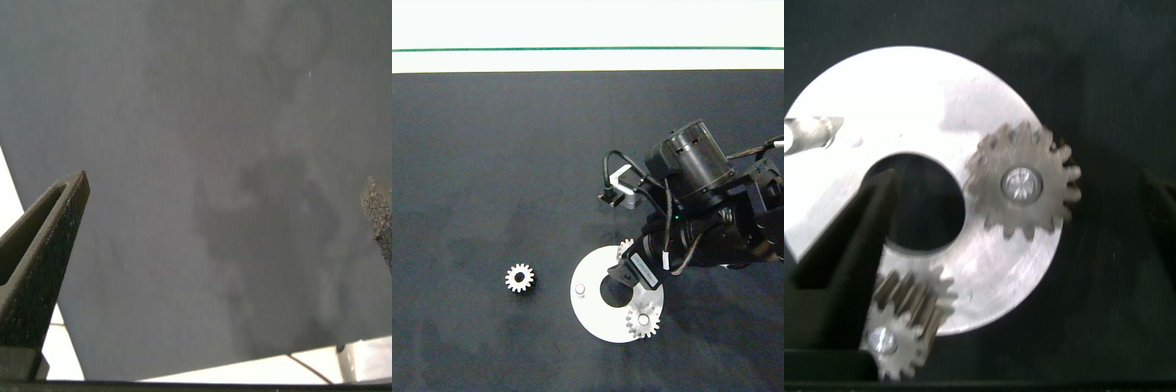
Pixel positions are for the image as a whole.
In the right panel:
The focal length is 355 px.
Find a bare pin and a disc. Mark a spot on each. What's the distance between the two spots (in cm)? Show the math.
Bare pin: pixel (795, 133), depth ≈ 13.3 cm
Disc: pixel (827, 201), depth ≈ 16.7 cm
Difference across the image ≈ 2.7 cm
Depth difference = 16.7 - 13.3 = 3.4 cm
Total distance = sqrt(difference across the image^2 + depth difference^2) = sqrt(2.7^2 + 3.4^2) = 4.3 cm
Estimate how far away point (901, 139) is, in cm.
15.5
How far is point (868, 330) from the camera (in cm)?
15.5
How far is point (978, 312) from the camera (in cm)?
17.4
